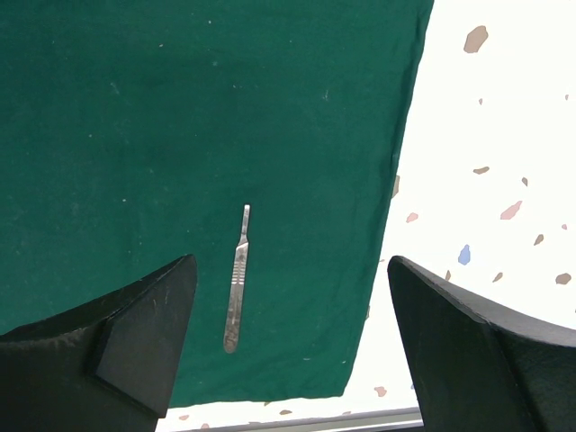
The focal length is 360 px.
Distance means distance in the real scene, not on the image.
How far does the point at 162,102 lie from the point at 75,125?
0.05m

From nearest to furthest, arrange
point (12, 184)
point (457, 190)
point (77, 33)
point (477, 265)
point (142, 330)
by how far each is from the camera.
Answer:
point (142, 330) < point (77, 33) < point (12, 184) < point (457, 190) < point (477, 265)

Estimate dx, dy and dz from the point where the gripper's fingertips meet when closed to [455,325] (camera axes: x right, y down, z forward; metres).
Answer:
(0.042, 0.008, -0.061)

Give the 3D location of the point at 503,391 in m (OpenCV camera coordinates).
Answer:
(0.041, 0.033, 0.068)

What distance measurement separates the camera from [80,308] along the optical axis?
0.09 meters

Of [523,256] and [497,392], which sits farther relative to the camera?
[523,256]

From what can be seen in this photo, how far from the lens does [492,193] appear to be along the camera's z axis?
28.9cm

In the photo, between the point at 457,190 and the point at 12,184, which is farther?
the point at 457,190

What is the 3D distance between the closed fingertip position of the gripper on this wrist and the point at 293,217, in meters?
0.11

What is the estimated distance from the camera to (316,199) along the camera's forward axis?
0.851 ft

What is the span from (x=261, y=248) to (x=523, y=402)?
0.705 feet

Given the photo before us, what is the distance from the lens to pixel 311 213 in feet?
0.86

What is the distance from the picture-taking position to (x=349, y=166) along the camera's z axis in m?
0.25

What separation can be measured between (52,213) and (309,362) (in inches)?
9.33

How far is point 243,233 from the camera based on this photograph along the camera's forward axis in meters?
0.26

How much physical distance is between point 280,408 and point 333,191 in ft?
0.75

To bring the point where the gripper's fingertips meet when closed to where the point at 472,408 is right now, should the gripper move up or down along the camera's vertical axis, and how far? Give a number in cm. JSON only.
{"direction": "down", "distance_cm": 2.5}

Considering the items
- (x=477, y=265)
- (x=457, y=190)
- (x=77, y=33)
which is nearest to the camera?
(x=77, y=33)

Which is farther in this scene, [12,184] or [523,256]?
[523,256]

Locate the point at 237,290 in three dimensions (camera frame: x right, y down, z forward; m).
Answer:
(-0.046, 0.054, 0.279)

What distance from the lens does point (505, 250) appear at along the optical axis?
317 mm

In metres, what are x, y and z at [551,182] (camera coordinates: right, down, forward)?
(0.216, -0.033, 0.295)

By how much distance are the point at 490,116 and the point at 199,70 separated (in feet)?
0.69

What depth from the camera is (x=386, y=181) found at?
263mm

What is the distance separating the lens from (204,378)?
1.007 ft

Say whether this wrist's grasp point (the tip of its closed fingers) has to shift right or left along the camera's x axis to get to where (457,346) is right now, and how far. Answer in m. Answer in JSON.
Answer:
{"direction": "right", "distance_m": 0.042}

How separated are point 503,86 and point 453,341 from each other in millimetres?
234
